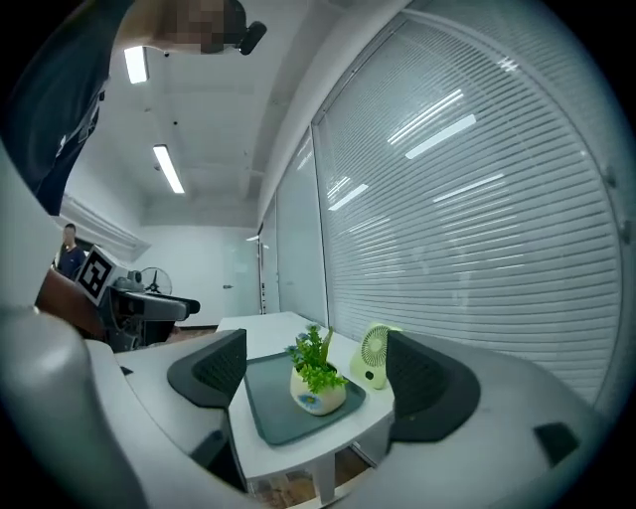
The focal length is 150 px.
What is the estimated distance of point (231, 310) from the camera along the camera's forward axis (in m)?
3.124

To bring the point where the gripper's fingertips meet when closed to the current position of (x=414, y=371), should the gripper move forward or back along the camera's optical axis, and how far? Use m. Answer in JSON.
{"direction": "back", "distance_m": 0.056}

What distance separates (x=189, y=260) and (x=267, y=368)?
375.2 centimetres

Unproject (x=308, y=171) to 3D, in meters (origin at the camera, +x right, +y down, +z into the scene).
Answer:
(-0.077, -0.654, 1.057)

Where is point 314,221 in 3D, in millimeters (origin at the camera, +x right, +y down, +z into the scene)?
(-27, -236, 972)

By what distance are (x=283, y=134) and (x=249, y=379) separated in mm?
2406

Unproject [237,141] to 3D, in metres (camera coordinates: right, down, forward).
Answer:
(-1.380, -1.955, 1.993)

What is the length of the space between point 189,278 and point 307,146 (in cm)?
361.9

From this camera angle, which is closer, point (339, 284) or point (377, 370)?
point (377, 370)

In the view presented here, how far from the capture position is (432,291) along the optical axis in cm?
35.8

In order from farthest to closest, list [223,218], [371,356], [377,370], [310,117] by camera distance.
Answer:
[223,218]
[310,117]
[371,356]
[377,370]

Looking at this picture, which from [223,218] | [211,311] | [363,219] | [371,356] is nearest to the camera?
[371,356]

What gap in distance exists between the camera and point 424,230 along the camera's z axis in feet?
1.253

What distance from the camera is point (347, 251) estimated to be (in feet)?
2.339

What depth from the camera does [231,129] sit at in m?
1.731

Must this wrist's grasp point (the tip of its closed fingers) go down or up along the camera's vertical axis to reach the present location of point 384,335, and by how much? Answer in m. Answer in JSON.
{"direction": "down", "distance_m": 0.158}

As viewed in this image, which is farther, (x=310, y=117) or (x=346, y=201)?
(x=310, y=117)

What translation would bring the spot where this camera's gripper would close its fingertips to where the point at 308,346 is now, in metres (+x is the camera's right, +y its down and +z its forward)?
(-0.014, 0.131, 0.176)

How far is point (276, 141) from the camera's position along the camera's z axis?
200.4cm

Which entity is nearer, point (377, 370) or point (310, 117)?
point (377, 370)

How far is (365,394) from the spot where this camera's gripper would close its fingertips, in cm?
33.1

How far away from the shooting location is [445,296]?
323mm

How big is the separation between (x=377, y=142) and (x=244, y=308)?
12.537ft

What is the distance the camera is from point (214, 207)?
3.301 metres

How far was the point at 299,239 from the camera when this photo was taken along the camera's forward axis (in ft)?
3.882

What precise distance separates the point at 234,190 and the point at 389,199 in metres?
4.023

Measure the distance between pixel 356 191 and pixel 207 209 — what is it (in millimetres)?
4051
